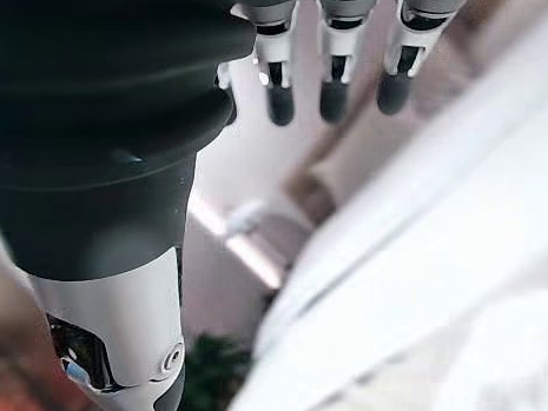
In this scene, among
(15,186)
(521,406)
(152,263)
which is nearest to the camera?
(15,186)

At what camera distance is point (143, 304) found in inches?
3.22

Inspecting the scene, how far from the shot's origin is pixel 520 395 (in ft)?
0.735

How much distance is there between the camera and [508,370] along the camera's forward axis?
0.811 feet

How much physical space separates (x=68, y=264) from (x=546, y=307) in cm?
31.1

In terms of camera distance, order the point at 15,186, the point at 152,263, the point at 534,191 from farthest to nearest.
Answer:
the point at 534,191 → the point at 152,263 → the point at 15,186

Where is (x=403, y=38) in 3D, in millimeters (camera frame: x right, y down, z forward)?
(50, -65, 144)

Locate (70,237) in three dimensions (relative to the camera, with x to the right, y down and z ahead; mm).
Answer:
(-36, 6, 67)

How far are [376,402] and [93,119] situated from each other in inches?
19.52

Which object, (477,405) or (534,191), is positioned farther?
(534,191)

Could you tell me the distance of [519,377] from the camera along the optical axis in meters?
0.236

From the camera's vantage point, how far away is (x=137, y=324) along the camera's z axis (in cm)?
8.3

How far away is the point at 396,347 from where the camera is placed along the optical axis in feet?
1.687

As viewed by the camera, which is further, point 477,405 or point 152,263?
point 477,405

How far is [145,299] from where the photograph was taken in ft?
0.268

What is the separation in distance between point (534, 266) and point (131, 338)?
1.489 feet

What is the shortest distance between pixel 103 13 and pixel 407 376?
494 millimetres

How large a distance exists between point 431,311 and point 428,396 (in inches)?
5.82

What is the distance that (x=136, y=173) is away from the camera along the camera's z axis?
0.194 feet

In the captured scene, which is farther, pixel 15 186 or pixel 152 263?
pixel 152 263

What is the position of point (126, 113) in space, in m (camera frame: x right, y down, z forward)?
(-0.022, -0.014, 0.056)

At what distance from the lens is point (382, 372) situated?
493 millimetres

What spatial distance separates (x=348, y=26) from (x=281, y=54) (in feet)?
0.089
